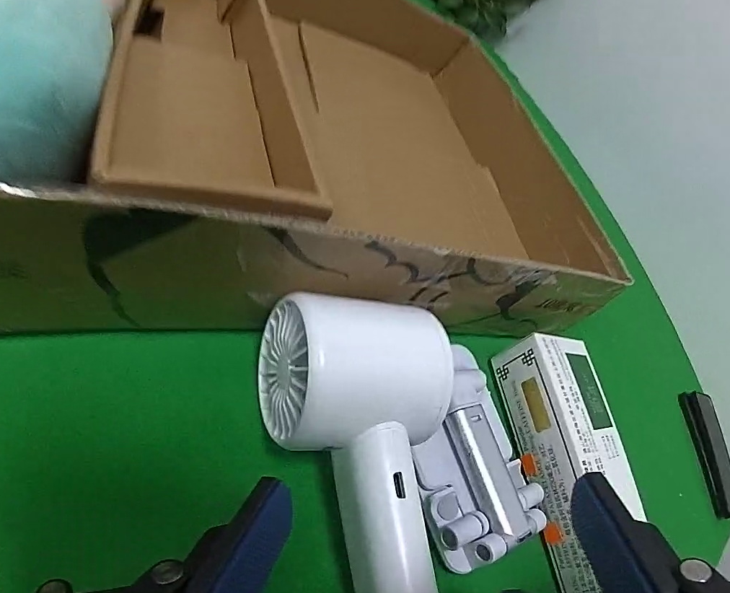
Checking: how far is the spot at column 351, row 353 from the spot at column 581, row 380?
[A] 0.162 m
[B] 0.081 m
A
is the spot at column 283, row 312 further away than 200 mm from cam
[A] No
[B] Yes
A
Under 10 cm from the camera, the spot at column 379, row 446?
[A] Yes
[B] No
B
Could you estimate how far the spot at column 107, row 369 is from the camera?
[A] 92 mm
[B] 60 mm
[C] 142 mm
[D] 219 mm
C
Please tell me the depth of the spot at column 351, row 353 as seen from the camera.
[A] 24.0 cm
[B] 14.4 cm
B
